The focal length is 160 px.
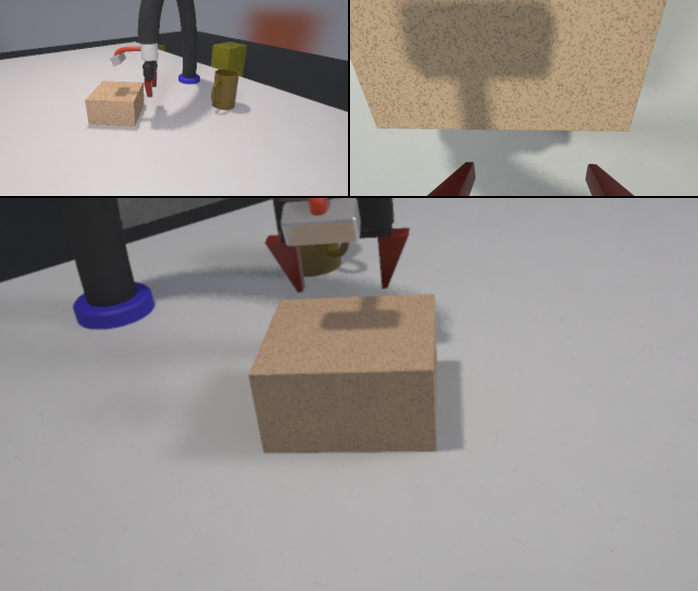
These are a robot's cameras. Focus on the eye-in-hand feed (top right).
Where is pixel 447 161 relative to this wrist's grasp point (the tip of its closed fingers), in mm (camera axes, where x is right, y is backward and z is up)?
(-97, -87, -28)

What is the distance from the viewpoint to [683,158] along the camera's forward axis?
0.190 m

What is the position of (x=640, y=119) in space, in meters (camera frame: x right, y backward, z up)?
(0.121, -0.172, -0.023)

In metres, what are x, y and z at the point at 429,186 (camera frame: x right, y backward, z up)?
(-0.123, -0.213, -0.114)

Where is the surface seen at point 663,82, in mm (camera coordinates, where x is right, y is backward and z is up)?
(133, -157, 15)

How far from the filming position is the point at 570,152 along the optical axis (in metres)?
0.190

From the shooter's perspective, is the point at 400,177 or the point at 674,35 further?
the point at 400,177

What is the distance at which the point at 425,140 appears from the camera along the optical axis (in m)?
0.187

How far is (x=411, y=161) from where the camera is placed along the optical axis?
0.199 meters

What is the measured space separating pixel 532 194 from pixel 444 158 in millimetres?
120

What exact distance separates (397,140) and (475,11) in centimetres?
19.1

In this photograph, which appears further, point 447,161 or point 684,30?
point 447,161

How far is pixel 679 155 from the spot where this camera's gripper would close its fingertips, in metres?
0.192

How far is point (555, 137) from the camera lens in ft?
0.598

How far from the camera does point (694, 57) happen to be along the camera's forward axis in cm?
14.8

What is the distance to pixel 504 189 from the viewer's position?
0.702 ft

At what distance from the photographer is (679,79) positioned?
155mm

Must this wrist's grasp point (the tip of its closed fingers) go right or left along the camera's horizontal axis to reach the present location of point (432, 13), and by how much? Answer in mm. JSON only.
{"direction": "left", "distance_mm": 43}

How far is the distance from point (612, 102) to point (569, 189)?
0.173 metres

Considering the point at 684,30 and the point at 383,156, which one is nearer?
the point at 684,30

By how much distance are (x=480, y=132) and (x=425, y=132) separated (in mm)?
61

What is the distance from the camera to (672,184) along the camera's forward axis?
20.6 centimetres

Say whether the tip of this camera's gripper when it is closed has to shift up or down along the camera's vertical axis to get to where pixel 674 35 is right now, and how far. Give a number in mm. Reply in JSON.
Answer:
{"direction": "up", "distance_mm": 103}

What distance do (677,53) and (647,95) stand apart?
0.142 ft

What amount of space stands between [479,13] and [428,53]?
0.030m

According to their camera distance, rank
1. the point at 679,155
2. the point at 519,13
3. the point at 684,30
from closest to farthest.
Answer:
the point at 519,13 < the point at 684,30 < the point at 679,155

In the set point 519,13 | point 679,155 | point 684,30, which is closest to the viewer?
point 519,13
